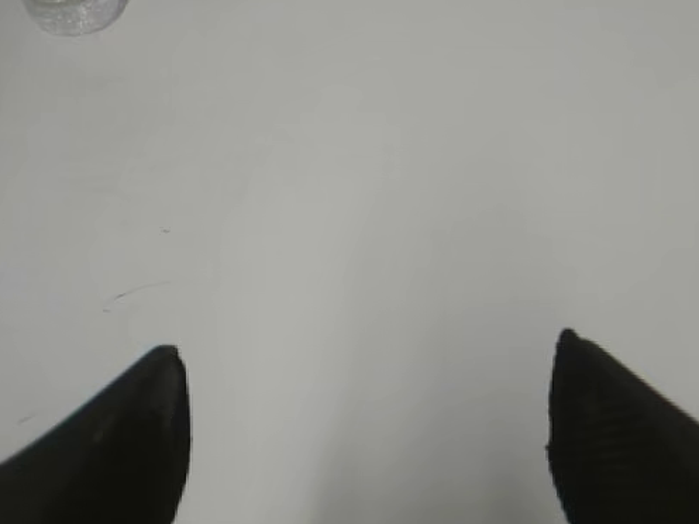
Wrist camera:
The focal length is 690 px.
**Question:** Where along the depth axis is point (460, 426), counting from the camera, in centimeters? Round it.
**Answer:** 33 centimeters

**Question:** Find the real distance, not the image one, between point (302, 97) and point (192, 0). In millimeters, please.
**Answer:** 132 millimeters

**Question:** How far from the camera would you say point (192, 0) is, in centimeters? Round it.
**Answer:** 51 centimeters

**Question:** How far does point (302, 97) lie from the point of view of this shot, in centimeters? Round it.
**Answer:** 46 centimeters

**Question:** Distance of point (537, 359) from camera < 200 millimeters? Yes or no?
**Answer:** no

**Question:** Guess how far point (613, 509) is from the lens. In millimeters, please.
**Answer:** 96 millimeters

